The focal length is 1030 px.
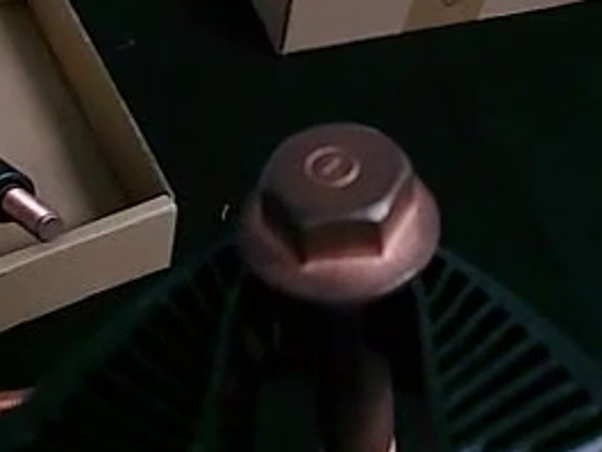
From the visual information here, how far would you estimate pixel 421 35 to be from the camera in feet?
1.41

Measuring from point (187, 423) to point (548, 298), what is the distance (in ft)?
0.96

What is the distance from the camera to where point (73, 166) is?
364 mm

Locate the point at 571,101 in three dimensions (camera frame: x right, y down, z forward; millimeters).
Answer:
(114, -52, 425)

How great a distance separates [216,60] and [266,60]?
20 millimetres

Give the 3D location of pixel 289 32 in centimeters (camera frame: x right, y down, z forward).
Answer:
(-0.5, -7.5, 40.1)

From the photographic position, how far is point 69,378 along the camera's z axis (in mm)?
102

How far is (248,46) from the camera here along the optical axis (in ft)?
1.35

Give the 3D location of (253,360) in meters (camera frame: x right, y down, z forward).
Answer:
(-0.005, 0.014, 0.112)

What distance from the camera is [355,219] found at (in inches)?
4.22

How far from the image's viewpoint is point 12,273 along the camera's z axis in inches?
12.23

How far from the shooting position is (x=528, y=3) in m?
0.44

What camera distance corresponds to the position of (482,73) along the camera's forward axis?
0.42 m

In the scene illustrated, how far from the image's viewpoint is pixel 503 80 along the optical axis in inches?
16.68
